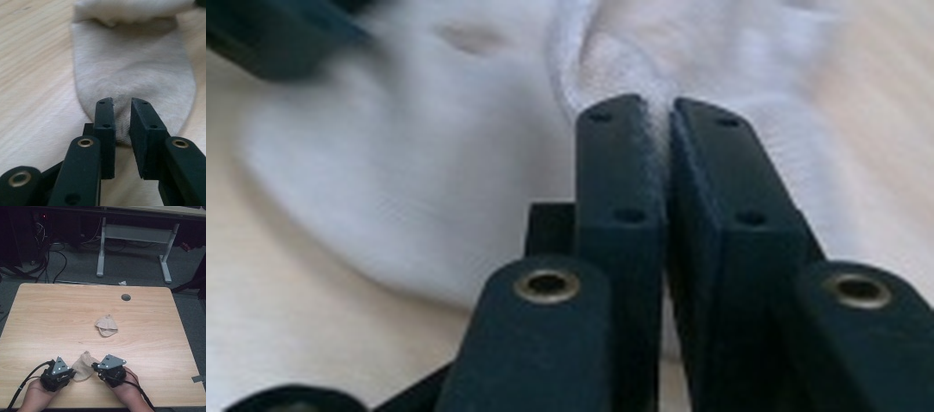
I want to know how far the sock at [443, 139] is from the camera.
Answer: Approximately 5.5 inches
Which is at a greater distance from the camera, point [320, 226] or point [874, 63]?
Answer: Point [874, 63]
Estimate the real-world distance between the sock at [443, 139] and point [320, 226].
Answer: Approximately 1.0 inches
